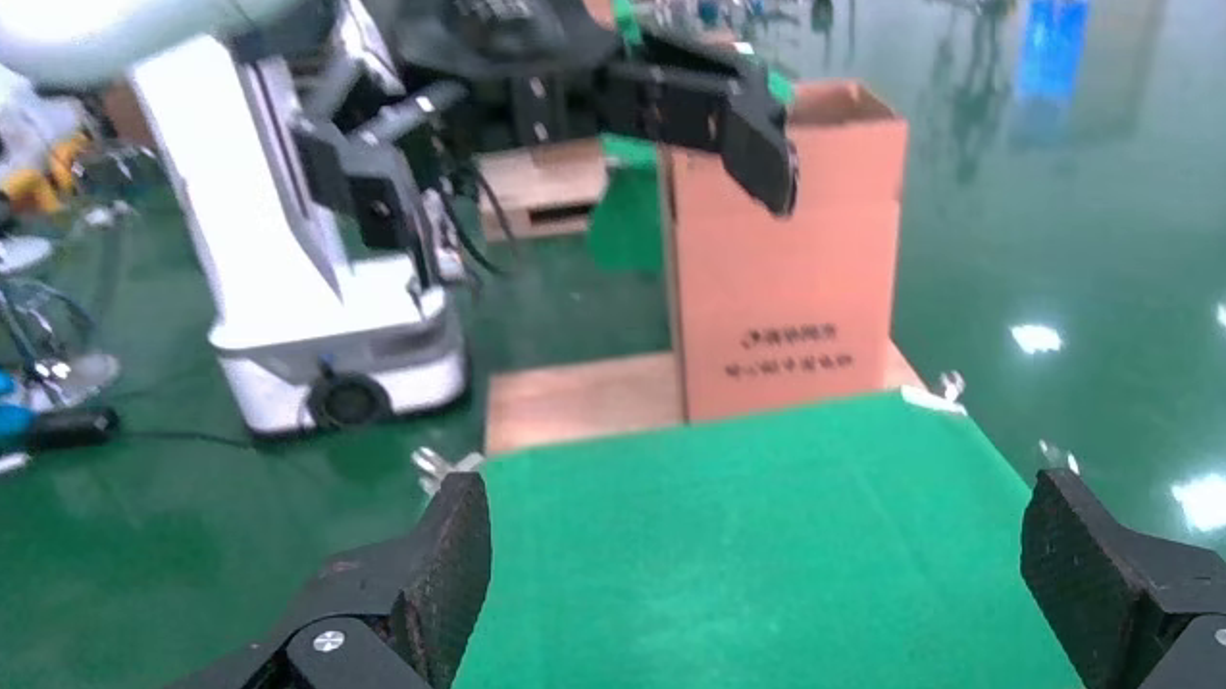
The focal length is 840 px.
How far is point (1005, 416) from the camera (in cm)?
189.7
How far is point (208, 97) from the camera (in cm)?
167.5
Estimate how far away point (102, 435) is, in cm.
206.7
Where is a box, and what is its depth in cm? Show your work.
Location: (778, 281)
Edges: (666, 260), (898, 238)
Apparent span = √((898 - 666)² + (260 - 238)²) = 233 px
Real span ≈ 38.9 cm
Depth = focal length · real span / apparent span = 840 · 38.9 / 233 = 140.2 cm
